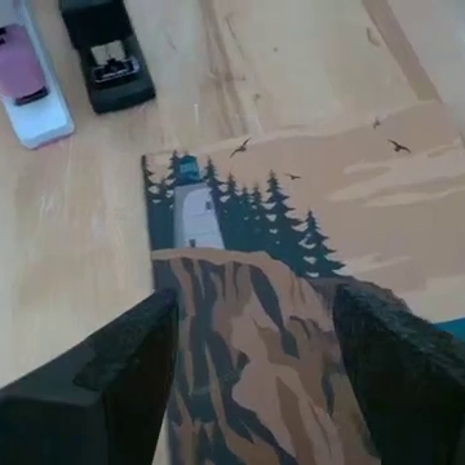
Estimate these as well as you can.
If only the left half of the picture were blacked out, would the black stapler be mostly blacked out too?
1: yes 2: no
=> 1
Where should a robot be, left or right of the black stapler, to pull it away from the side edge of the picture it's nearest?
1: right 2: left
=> 1
